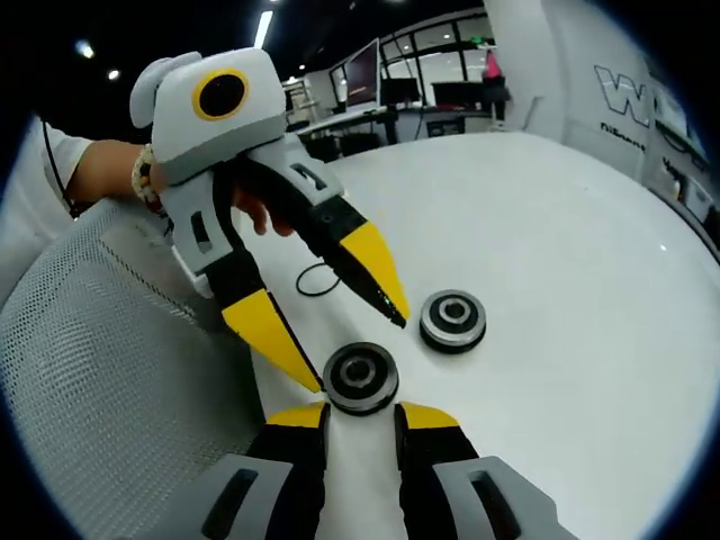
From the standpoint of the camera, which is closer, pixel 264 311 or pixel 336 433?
pixel 264 311

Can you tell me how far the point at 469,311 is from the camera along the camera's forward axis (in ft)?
0.43

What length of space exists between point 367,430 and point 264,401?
70 millimetres

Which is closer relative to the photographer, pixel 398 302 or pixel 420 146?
pixel 398 302

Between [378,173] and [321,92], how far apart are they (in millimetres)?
5268

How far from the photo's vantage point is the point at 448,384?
124 mm

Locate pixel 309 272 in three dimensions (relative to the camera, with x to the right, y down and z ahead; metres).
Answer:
(-0.050, -0.013, 0.221)

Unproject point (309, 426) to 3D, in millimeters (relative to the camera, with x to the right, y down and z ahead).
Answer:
(-20, 54, 78)

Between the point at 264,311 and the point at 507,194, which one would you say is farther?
the point at 507,194

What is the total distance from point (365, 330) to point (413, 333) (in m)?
0.03

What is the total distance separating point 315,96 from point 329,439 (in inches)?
220.92

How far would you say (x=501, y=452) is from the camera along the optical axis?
87 millimetres

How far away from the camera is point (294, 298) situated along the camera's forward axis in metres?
0.20

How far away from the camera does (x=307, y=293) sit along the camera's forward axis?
20.1 centimetres

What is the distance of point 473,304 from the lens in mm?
137

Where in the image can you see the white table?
[585, 281]

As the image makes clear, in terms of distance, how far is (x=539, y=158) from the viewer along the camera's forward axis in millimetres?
415

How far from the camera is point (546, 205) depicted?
0.24 metres
